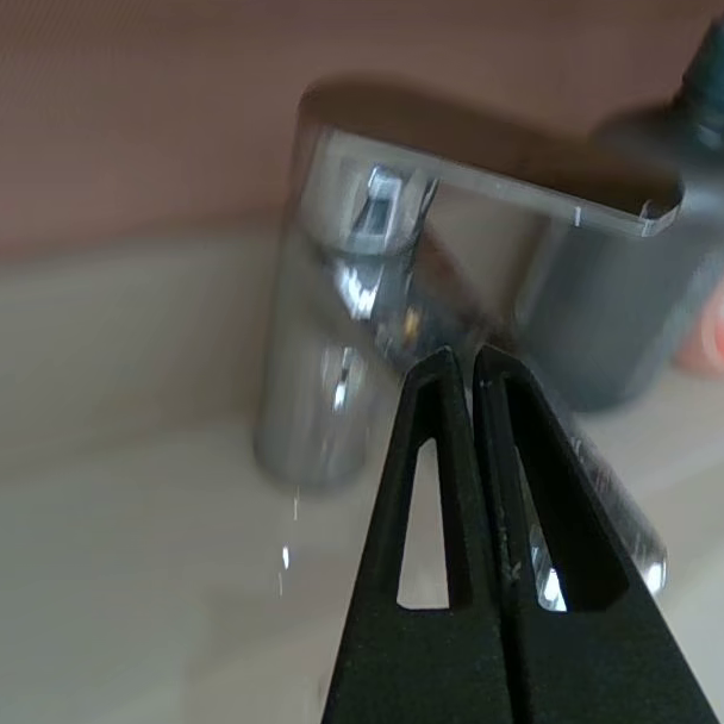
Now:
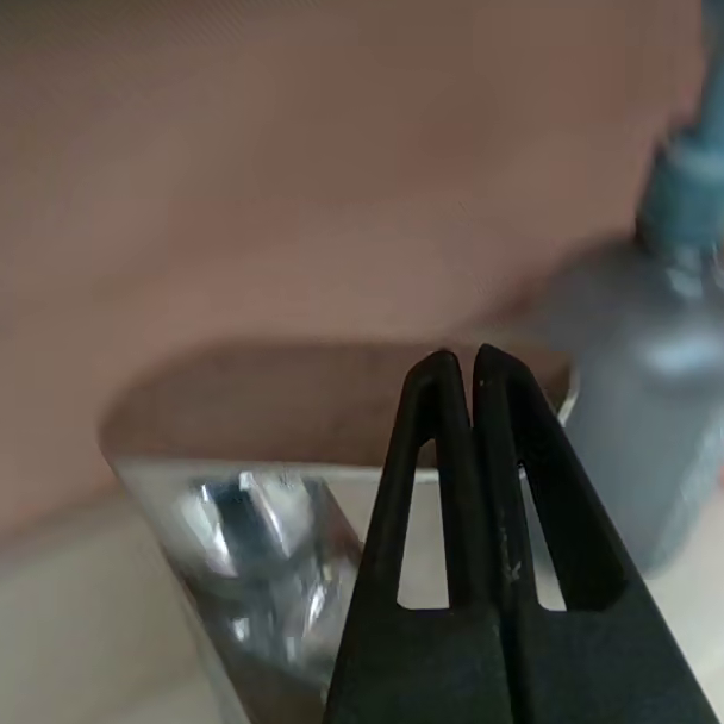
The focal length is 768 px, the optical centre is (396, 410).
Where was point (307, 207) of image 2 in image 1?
[427, 20]
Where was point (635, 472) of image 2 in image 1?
[633, 301]
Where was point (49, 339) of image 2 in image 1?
[211, 66]
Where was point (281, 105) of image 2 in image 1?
out of view
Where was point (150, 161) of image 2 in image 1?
out of view
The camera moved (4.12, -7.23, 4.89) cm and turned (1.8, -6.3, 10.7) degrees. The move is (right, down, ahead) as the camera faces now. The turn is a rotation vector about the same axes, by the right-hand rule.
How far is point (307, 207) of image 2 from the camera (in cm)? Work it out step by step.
Same point in image 1: (427, 20)
Lens distortion: small
Corrected for the turn = (427, 20) rotated by (-1.8, 6.3, -10.7) degrees = (440, 41)
Shift in y = 41 - 207 = -166 px
Pixels from centre = 41 - 410 = -369 px
Depth = (focal length * move down - pixels from centre * move ahead) / shift = (768 * (-7.23) - (-369) * 4.89) / (-166) = (-5552.64 - (-1804.41)) / (-166) = -3748.23 / (-166) = 22.6 cm
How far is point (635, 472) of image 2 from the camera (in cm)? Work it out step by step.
Same point in image 1: (633, 301)
Lens distortion: small
Corrected for the turn = (633, 301) rotated by (-1.8, 6.3, -10.7) degrees = (704, 270)
Shift in y = 270 - 472 = -202 px
Pixels from centre = 270 - 410 = -140 px
Depth = (focal length * move down - pixels from centre * move ahead) / shift = (768 * (-7.23) - (-140) * 4.89) / (-202) = (-5552.64 - (-684.6)) / (-202) = -4868.04 / (-202) = 24.1 cm
